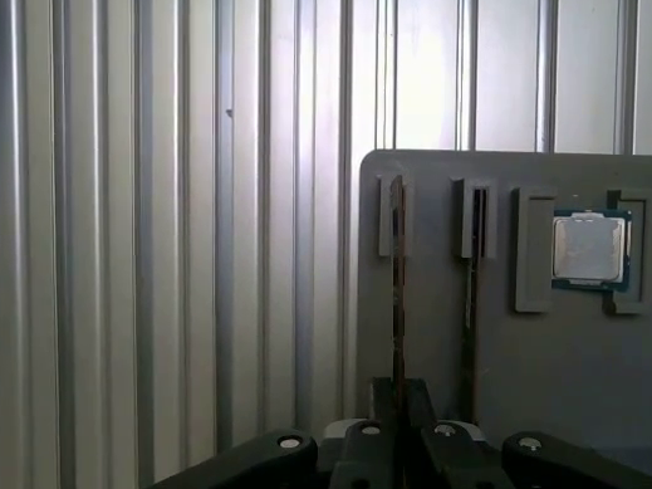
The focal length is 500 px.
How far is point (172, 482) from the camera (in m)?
0.090
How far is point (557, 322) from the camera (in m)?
0.240
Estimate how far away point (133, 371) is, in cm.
24.7
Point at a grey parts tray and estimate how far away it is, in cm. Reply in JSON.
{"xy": [584, 367], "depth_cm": 24.1}
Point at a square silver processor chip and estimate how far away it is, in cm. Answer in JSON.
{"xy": [591, 240], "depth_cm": 22.9}
